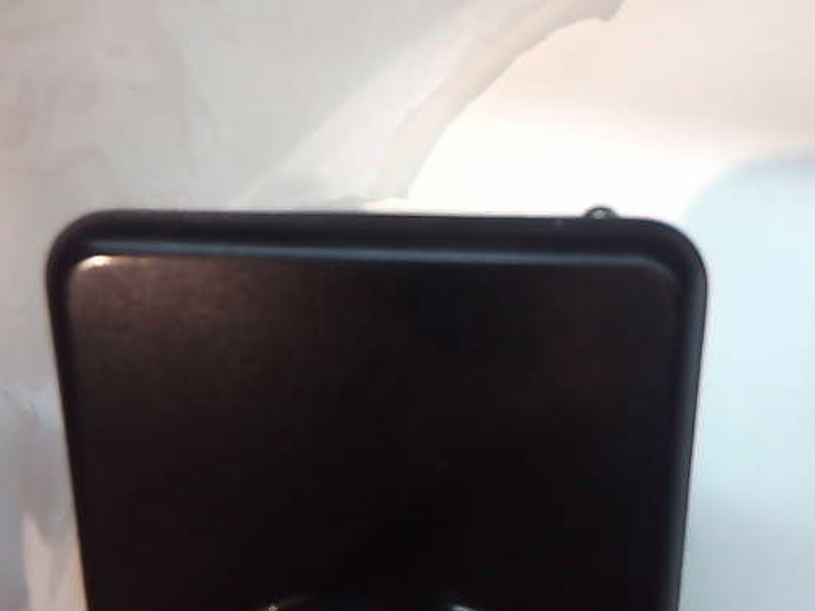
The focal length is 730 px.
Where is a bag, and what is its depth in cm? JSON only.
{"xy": [175, 113], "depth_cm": 21.3}
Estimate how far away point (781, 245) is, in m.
0.147
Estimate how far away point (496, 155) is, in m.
0.179
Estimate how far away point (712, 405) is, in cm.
15.3
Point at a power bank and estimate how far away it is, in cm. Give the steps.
Pixel: (375, 468)
Edge pixels: (75, 492), (686, 492)
Apparent size = 686 − 75 = 611 px
True size ≈ 6.5 cm
Depth = focal length × true size / apparent size = 730 × 6.5 / 611 = 7.8 cm
